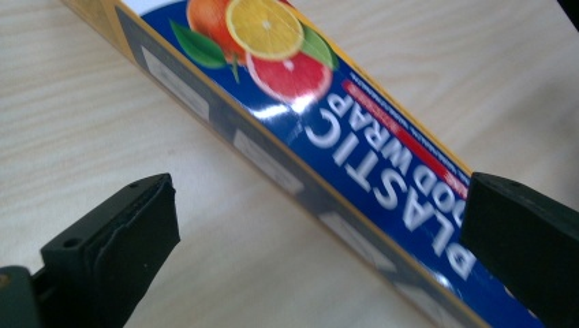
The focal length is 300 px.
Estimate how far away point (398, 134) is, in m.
0.119
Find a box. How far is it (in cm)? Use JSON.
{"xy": [238, 55], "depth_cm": 11.1}
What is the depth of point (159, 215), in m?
0.081
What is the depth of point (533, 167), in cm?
21.5
